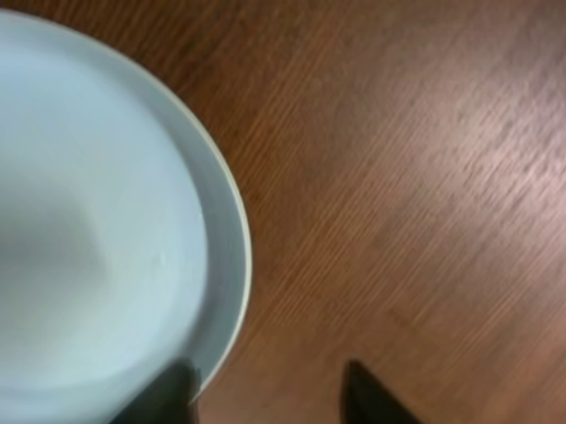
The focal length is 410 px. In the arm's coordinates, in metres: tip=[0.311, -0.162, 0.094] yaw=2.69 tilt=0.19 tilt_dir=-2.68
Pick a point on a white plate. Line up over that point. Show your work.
White plate: pixel (57, 248)
Where the gripper would land: (241, 250)
Offset right in the image ≈ -0.080 m
Offset up in the image ≈ 0.000 m
Image right, in the arm's axes = (cos(yaw), sin(yaw)) = (cos(2.69), sin(2.69)) = (-0.900, 0.436)
Image up, in the arm's axes = (-sin(yaw), cos(yaw)) = (-0.436, -0.900)
Move = offset right × image right + offset up × image up = -0.080 × (-0.900, 0.436) + 0.000 × (-0.436, -0.900) = (0.072, -0.035) m
Goal = tip + move = (0.311, -0.162) + (0.072, -0.035) = (0.383, -0.197) m
Length of the move = √(0.072² + (-0.035)²) = 0.080 m
Lined up to begin with (within 0.02 m)? 0.080 ≥ 0.02, so no
